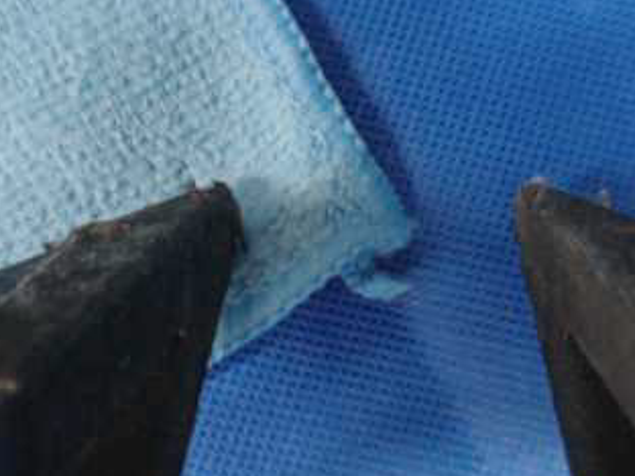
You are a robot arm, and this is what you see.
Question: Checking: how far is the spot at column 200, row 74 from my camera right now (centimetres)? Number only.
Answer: 17.7

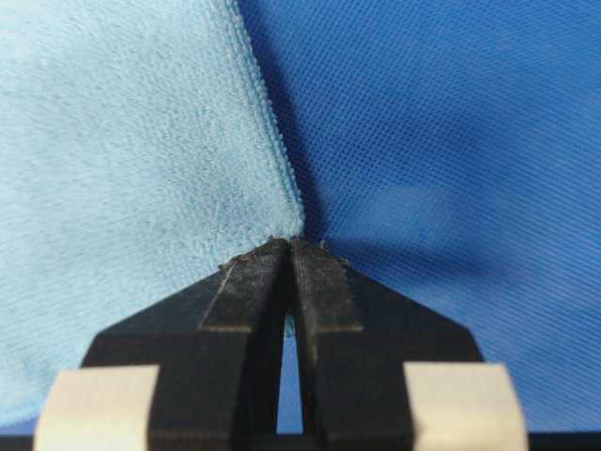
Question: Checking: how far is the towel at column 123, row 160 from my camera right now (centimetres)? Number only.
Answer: 17.1

